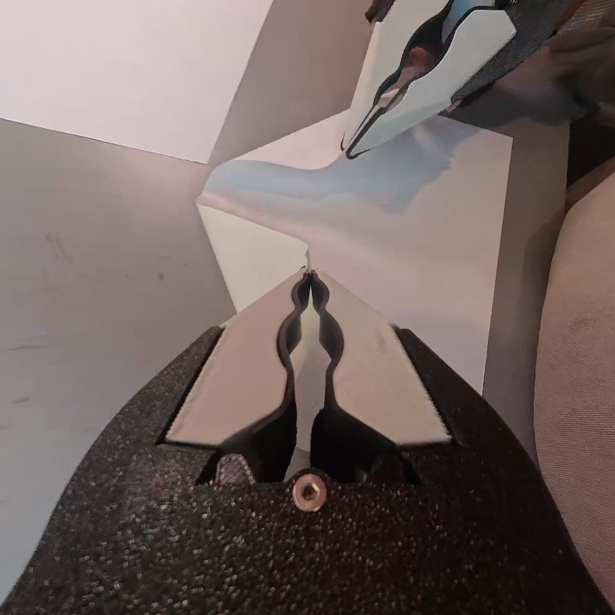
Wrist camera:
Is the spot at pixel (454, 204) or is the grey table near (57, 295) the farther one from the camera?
The spot at pixel (454, 204)
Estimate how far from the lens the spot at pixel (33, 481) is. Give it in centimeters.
~15.9 cm
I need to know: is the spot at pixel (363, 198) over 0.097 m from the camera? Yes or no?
Yes
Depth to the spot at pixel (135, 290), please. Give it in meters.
~0.193 m
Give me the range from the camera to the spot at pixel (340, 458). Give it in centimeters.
~16.8 cm
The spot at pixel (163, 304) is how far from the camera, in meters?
~0.191 m
